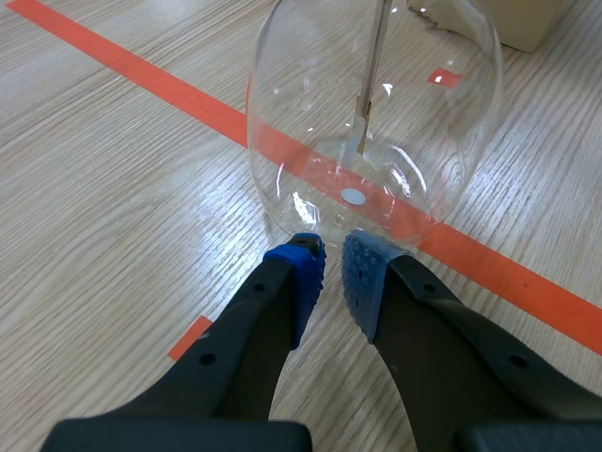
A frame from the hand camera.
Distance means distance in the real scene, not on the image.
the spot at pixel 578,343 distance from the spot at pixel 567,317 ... 0.010 m.
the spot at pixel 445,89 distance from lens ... 0.231 m.
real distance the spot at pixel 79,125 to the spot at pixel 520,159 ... 0.253 m.
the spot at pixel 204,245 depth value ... 0.172 m.
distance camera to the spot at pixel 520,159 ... 0.199 m.
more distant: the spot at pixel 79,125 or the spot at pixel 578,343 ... The spot at pixel 79,125.
